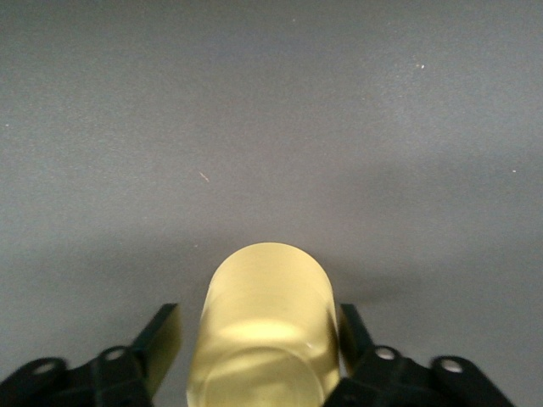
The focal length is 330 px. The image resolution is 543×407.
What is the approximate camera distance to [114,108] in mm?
181

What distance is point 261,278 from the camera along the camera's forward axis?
149mm

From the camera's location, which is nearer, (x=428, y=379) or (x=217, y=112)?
(x=428, y=379)

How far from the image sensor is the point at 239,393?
0.115m

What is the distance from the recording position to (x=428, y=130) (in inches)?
7.25

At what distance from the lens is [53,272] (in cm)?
19.2

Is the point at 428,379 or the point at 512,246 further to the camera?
the point at 512,246

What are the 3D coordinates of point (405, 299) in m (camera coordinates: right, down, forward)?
(0.079, 0.057, 0.196)

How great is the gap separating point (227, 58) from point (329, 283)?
0.137 meters

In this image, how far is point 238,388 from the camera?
11.5cm

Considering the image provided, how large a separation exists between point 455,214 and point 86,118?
217 millimetres

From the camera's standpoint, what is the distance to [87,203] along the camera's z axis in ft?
0.614

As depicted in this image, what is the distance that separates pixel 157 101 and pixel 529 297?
24.7 centimetres

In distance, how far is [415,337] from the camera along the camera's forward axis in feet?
0.653

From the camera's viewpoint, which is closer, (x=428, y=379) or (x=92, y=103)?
(x=428, y=379)

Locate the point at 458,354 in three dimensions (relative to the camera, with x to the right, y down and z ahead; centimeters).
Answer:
(11.4, 9.3, 20.1)

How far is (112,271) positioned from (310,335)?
0.432 ft
